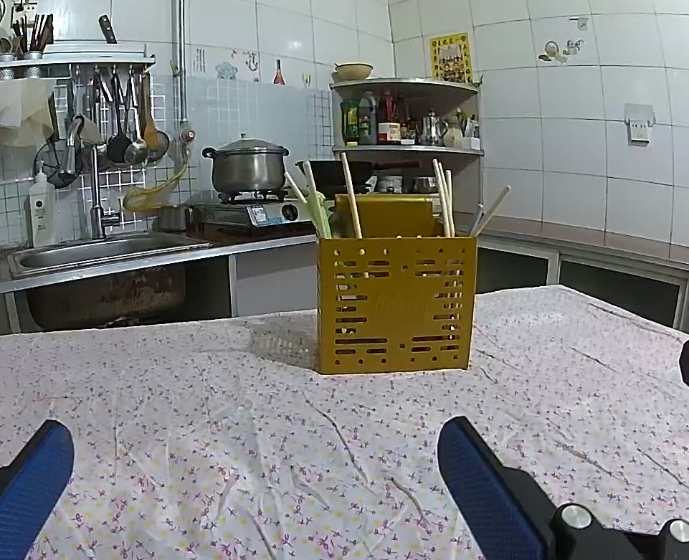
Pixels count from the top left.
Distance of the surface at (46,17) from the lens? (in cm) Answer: around 107.0 cm
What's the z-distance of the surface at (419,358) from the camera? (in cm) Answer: around 42.7 cm
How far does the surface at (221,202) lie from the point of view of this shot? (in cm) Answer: around 138.8 cm
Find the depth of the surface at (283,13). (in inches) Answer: around 70.7 in
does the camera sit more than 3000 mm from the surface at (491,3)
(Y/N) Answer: N
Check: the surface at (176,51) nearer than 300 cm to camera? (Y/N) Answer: Y
